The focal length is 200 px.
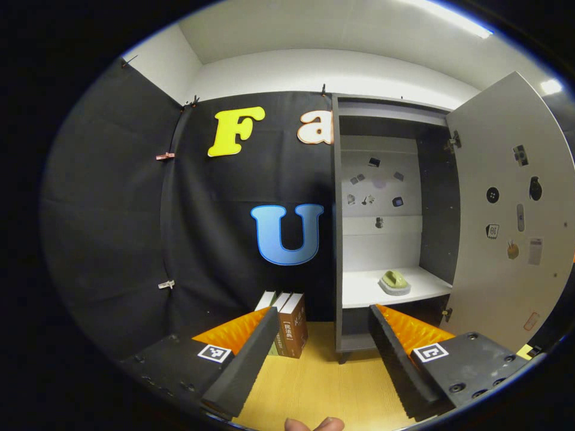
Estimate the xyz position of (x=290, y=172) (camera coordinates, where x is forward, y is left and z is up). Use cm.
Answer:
(90.0, -1.1, 23.6)

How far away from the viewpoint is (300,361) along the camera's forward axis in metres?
0.513

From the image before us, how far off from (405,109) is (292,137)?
1.932 ft

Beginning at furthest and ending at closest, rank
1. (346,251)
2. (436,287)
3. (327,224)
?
(327,224)
(346,251)
(436,287)

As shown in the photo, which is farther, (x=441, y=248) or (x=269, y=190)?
(x=269, y=190)

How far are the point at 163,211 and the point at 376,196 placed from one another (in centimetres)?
99.3

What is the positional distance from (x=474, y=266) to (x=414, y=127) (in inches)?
21.10

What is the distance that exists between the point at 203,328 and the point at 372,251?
102.3 cm

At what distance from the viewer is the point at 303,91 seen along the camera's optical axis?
901 millimetres

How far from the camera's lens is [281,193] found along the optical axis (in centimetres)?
89.9

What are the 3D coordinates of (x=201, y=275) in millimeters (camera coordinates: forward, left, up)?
(871, 453, -339)

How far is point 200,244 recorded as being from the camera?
866 mm

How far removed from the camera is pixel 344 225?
2.322ft

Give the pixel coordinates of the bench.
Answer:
[318, 383]

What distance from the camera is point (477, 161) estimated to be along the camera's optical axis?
0.275 meters

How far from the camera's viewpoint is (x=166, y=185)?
0.835 metres

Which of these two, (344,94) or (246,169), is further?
(246,169)

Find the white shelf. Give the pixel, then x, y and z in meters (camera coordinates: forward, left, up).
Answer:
(360,290), at (0.504, -0.210, -0.259)

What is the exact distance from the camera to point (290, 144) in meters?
0.904
